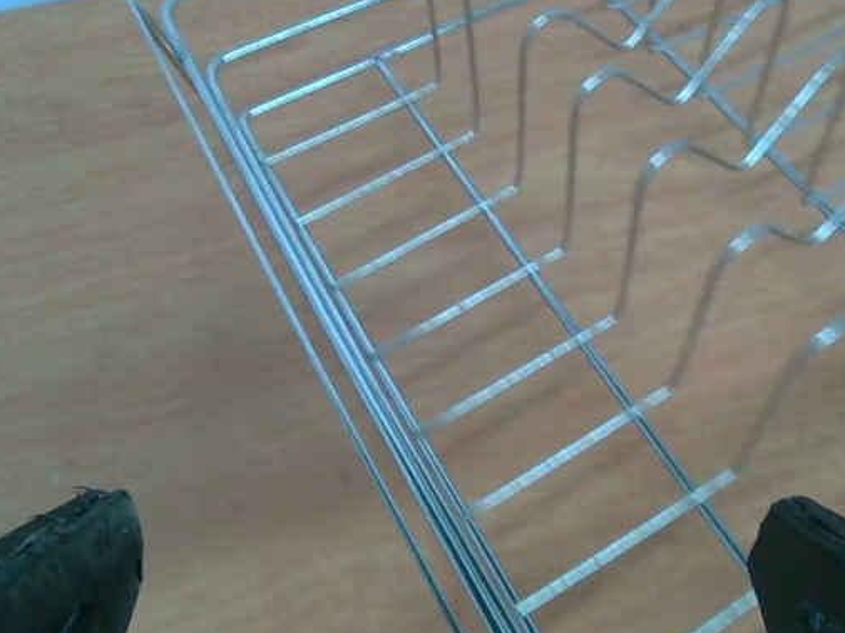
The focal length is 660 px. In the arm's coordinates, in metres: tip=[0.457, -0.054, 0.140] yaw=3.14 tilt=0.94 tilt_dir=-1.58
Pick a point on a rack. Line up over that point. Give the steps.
Rack: pixel (772, 82)
Where the gripper would land: (443, 595)
Error right in the picture ≈ 0.152 m
Error up in the picture ≈ 0.219 m
Picture right, in the arm's axes = (cos(yaw), sin(yaw)) = (cos(3.14), sin(3.14)) = (-1.000, 0.002)
Picture up, in the arm's axes = (-sin(yaw), cos(yaw)) = (-0.002, -1.000)
Move = error right × picture right + error up × picture up = 0.152 × (-1.000, 0.002) + 0.219 × (-0.002, -1.000) = (-0.152, -0.219) m
Goal = tip + move = (0.457, -0.054) + (-0.152, -0.219) = (0.305, -0.273) m
Distance to move = √((-0.152)² + (-0.219)²) = 0.267 m
Lined up already (within 0.02 m)? 0.267 ≥ 0.02, so no
